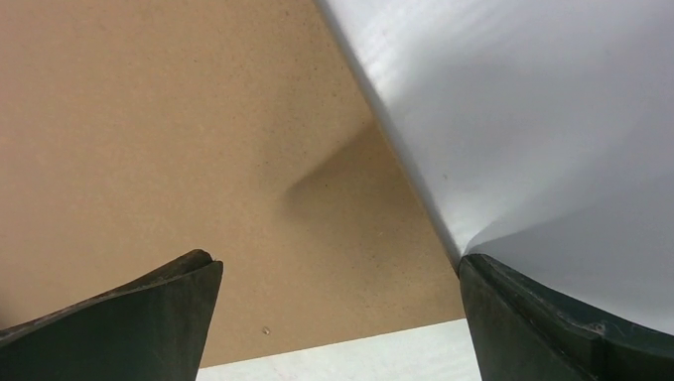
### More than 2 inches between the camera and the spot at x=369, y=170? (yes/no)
Yes.

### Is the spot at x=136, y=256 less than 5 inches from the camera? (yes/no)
No.

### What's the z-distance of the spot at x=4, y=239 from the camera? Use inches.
11.0

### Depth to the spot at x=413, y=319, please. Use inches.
6.6

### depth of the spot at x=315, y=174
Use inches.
6.3

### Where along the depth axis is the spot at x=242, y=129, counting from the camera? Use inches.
6.5

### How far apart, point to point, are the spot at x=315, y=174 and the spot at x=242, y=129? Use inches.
1.3

